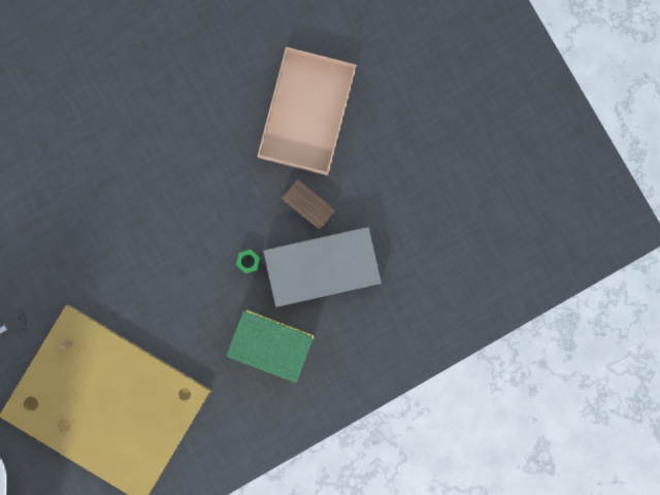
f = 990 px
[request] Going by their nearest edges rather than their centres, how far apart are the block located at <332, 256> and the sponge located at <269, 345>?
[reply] about 17mm
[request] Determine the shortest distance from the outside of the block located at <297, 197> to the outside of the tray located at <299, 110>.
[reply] about 15mm
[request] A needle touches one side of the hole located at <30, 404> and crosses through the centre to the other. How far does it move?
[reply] about 18mm
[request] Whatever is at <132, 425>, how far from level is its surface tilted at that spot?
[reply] about 0 degrees
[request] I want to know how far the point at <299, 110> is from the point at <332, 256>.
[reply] about 185mm
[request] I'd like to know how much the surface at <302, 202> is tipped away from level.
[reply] about 0 degrees
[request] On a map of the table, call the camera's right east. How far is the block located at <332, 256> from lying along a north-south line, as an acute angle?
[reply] about 78 degrees
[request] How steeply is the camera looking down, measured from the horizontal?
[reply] about 87 degrees
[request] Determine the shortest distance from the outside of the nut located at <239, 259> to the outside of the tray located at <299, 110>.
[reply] about 111mm
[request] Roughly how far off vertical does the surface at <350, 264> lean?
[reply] about 90 degrees
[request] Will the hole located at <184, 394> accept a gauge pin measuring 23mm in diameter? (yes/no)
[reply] no
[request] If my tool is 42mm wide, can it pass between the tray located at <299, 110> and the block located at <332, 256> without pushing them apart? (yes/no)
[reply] yes
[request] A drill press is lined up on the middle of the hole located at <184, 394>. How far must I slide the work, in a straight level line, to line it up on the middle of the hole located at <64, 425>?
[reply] about 148mm
